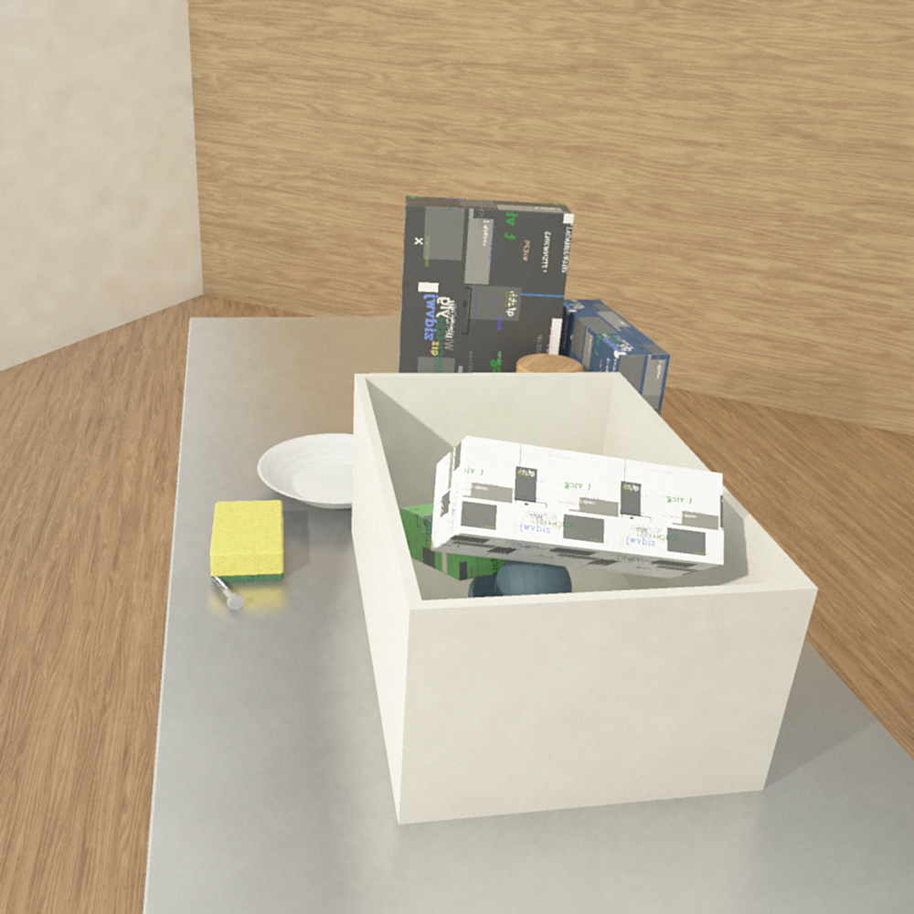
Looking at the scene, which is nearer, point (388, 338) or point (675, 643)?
point (675, 643)

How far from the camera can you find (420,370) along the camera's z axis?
3.671 feet

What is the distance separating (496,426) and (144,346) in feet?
9.802

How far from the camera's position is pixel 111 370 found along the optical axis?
11.086ft

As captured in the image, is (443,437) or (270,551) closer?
(270,551)

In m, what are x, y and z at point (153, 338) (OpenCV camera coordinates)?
(-1.189, -0.463, 3.708)

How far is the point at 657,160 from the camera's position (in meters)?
3.299

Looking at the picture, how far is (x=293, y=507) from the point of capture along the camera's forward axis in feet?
3.258

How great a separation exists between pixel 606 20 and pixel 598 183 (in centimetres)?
53.2

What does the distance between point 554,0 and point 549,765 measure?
3159mm

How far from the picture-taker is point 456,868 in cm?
59.3

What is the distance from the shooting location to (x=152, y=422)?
9.857 ft

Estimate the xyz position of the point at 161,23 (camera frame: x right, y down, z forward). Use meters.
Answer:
(-1.142, -1.675, 3.658)

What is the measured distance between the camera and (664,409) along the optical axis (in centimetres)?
338.7

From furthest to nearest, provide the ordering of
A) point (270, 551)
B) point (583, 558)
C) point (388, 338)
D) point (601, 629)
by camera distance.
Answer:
point (388, 338) → point (270, 551) → point (583, 558) → point (601, 629)

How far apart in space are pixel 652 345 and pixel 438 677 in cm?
57.6

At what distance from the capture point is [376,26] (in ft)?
11.504

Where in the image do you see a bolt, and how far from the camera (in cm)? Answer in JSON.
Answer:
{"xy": [233, 598], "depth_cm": 81.7}
